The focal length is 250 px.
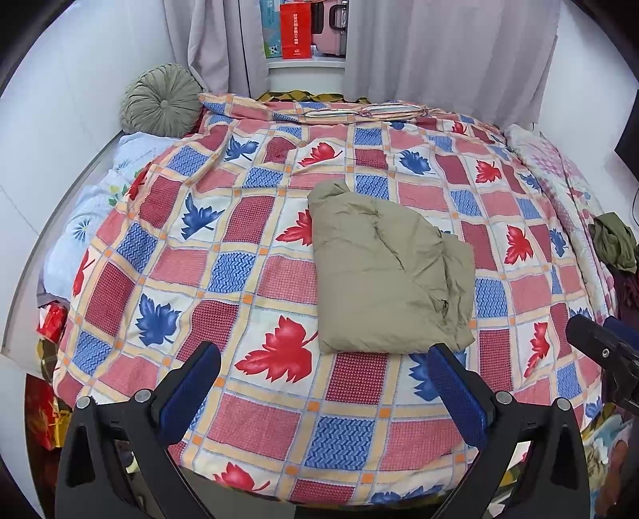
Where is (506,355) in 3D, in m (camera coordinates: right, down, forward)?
(0.404, 0.178, 0.407)

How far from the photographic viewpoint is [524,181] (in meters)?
0.68

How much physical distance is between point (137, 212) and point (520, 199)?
1.19 meters

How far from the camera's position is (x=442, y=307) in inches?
14.99

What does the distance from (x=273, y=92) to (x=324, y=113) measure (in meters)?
0.47

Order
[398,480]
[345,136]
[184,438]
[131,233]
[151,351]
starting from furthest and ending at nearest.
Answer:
[345,136] > [131,233] > [151,351] > [184,438] > [398,480]

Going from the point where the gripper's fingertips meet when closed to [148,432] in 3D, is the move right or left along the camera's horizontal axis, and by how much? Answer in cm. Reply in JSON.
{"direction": "left", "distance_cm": 5.3}

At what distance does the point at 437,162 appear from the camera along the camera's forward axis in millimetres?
700

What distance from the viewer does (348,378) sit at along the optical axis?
0.40 m

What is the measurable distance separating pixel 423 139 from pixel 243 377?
2.973 feet

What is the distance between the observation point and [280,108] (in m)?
0.75

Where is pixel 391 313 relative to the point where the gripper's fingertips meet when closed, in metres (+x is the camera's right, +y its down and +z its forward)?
(0.106, 0.026, 0.230)

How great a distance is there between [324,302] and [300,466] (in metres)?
0.28

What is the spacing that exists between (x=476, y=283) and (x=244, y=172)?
66.9cm

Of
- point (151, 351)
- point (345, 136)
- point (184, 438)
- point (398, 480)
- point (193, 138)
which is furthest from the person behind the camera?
point (345, 136)

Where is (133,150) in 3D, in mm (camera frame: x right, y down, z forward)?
(-625, -409, 563)

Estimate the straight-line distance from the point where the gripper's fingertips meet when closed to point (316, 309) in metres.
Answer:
0.34

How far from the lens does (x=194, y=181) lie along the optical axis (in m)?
0.58

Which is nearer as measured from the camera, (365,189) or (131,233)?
(131,233)

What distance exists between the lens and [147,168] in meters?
0.53

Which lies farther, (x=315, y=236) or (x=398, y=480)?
(x=315, y=236)

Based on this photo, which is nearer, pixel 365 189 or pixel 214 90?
pixel 365 189

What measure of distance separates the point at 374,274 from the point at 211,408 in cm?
37.1

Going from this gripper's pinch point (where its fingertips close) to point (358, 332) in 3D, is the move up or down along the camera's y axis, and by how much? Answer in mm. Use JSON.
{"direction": "down", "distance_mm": 54}

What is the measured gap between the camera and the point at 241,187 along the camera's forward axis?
1.981ft

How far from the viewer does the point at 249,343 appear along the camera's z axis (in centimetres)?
42.8

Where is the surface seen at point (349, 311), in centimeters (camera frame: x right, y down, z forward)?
(4.2, 5.9, 37.6)
